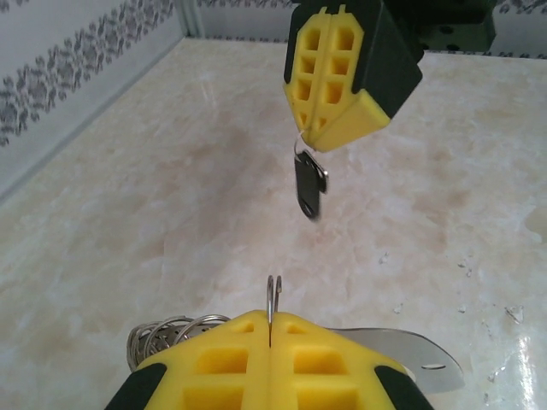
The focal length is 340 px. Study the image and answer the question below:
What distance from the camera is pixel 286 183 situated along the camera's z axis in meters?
0.41

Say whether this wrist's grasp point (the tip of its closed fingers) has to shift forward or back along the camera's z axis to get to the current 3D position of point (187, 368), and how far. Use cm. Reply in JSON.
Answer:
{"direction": "back", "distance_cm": 3.0}

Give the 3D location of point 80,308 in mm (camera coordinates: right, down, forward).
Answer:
(-188, 101, 335)

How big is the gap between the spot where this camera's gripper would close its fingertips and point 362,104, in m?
0.11

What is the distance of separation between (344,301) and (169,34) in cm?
70.1

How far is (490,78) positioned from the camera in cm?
50.9

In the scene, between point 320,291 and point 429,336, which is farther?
point 320,291

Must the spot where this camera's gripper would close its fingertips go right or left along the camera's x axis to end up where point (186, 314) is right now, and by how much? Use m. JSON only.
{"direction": "left", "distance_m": 0.078}

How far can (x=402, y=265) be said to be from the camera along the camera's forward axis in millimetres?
325

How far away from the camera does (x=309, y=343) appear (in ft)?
0.24

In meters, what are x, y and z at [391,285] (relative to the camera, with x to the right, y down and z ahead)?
(0.116, 0.073, 0.313)

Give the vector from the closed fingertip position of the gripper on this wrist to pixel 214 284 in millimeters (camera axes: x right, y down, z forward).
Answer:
(-54, 43, 242)

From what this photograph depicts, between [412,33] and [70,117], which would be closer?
[412,33]

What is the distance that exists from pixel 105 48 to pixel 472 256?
2.147 feet

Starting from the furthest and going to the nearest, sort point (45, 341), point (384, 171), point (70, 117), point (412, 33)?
1. point (70, 117)
2. point (384, 171)
3. point (45, 341)
4. point (412, 33)

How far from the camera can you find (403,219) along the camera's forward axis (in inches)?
14.13

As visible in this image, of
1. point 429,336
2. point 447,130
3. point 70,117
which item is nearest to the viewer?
point 429,336

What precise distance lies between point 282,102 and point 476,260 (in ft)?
1.15

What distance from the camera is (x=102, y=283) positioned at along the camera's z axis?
351mm

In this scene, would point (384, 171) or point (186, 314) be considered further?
point (384, 171)

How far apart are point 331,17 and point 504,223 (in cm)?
30.2

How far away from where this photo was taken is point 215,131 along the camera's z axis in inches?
19.72

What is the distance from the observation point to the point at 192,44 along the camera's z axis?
70.7 centimetres

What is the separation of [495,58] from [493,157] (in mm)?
251

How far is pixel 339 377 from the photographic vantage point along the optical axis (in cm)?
6.1

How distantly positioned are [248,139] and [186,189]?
0.382 ft

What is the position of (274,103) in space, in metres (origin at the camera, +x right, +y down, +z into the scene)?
(0.011, -0.164, 0.530)
